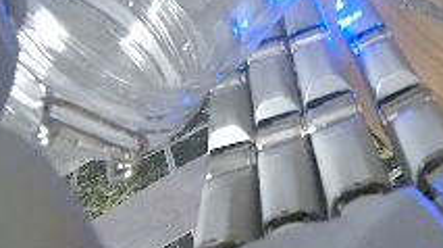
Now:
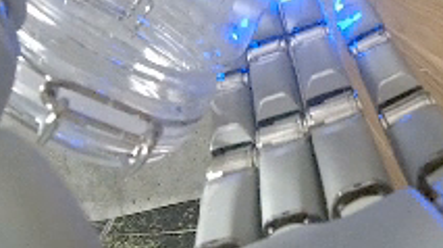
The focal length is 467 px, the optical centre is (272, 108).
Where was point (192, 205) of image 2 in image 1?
hidden
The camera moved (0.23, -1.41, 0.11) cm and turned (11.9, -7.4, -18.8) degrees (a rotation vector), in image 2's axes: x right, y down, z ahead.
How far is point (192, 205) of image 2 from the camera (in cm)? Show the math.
Same point in image 1: hidden, so can't triangulate
Depth ≈ 101.9 cm
